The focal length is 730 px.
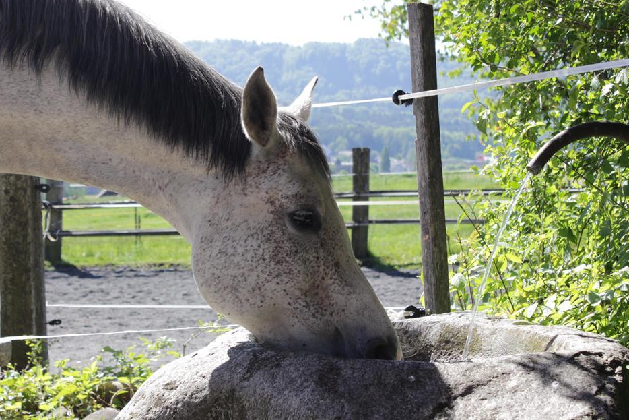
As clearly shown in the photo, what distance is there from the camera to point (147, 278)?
11.7 m

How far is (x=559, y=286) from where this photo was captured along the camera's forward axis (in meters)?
2.83

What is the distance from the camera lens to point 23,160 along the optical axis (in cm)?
237

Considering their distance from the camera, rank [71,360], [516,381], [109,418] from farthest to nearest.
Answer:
[71,360]
[109,418]
[516,381]

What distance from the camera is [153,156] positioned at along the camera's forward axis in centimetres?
234

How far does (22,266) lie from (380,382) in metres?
4.15

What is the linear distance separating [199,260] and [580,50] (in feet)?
5.61

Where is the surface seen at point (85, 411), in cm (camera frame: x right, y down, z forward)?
(-135, 118, 427)

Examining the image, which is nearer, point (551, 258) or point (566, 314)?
point (566, 314)

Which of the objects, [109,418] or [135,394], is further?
[109,418]

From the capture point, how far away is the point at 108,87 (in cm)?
225

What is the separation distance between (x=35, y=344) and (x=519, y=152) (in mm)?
3664

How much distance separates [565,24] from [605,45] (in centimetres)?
19

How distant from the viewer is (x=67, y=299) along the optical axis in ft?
32.1

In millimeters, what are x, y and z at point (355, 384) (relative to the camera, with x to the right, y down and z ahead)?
(101, 435, 1831)

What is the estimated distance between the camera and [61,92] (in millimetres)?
2261

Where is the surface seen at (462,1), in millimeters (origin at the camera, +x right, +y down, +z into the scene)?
(807, -1136, 3957)

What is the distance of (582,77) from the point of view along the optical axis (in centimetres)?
295

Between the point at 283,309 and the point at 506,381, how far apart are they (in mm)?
748

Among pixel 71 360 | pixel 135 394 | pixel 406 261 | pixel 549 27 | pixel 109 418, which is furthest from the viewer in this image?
pixel 406 261

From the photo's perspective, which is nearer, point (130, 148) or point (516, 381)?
point (516, 381)

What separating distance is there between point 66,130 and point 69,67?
0.67ft

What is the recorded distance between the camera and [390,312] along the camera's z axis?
11.3 feet
